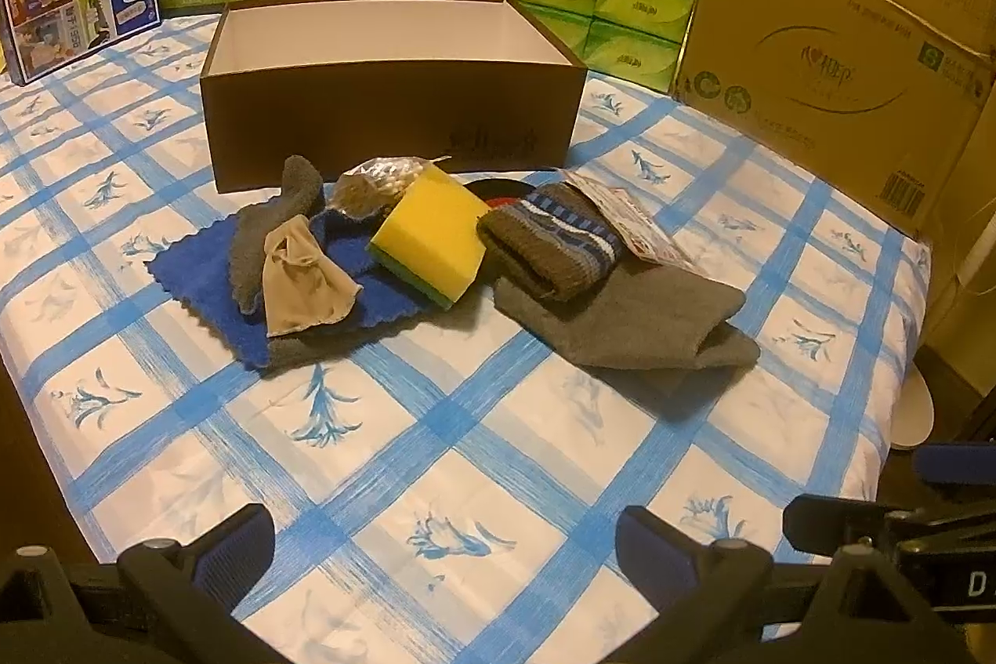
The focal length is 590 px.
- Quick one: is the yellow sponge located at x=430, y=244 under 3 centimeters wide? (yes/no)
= No.
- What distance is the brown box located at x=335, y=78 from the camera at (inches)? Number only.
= 17.1
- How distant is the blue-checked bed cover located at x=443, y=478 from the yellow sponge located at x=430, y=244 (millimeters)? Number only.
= 149
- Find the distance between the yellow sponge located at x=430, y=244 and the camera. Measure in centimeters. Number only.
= 37.5
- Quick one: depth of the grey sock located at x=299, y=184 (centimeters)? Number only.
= 45.1
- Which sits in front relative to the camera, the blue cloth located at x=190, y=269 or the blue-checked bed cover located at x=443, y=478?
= blue-checked bed cover
